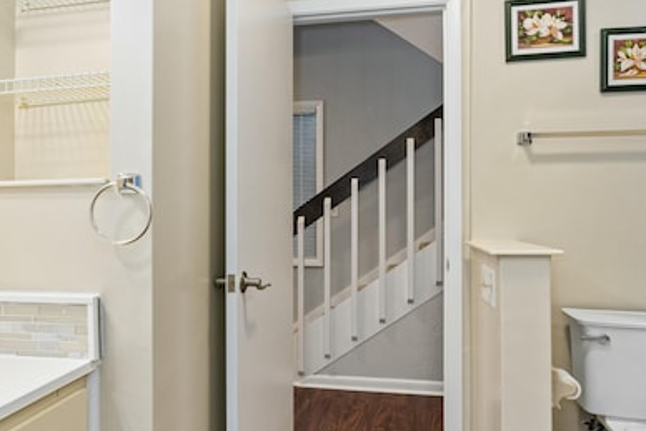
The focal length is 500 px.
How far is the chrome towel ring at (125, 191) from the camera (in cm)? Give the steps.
Edge pixels: (120, 173), (120, 246)
True span ≈ 17.6 cm
Span in the image = 246 - 173 = 73 px
Distance = focal length × true span / span in the image = 500 × 17.6 / 73 = 120.5 cm
